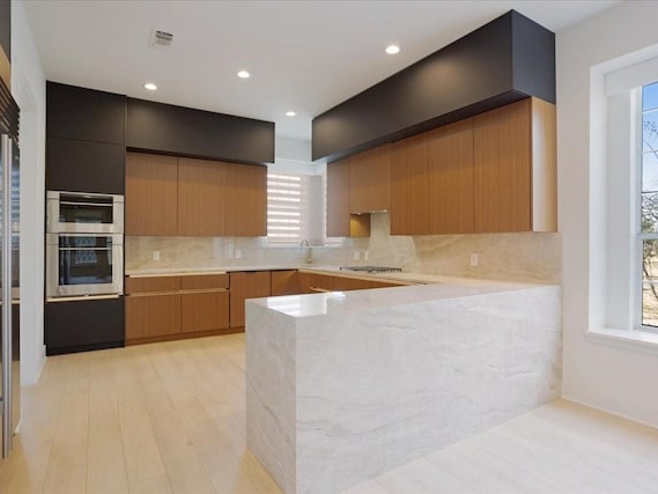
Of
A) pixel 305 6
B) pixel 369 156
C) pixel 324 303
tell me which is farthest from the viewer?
pixel 369 156

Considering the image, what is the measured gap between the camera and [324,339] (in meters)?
1.79

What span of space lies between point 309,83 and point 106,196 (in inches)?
96.8

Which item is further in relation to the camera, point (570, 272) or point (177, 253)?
point (177, 253)

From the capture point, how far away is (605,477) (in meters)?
2.03

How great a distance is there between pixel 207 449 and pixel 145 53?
10.4ft

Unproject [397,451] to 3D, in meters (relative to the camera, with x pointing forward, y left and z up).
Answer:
(2.08, -0.36, -1.08)

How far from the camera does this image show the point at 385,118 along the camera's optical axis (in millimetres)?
3862

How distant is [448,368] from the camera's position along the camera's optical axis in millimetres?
2298

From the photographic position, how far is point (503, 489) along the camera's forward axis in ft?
6.24

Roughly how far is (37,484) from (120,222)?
2.86 m

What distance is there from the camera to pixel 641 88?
2890 mm

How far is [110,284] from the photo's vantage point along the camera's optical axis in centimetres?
412

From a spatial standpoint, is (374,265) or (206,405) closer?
(206,405)

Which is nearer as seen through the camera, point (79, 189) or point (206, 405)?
point (206, 405)

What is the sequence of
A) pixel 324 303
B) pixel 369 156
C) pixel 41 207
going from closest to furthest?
pixel 324 303, pixel 41 207, pixel 369 156

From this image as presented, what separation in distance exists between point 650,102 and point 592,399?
2.16m

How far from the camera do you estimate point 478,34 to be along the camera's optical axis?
299cm

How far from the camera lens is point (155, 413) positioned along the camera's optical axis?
104 inches

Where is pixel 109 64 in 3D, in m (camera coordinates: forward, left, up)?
(3.49, 2.02, 1.67)

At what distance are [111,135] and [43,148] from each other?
656mm

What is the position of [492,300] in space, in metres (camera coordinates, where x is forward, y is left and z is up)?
(2.57, -1.05, -0.34)

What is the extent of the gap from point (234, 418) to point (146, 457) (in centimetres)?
61
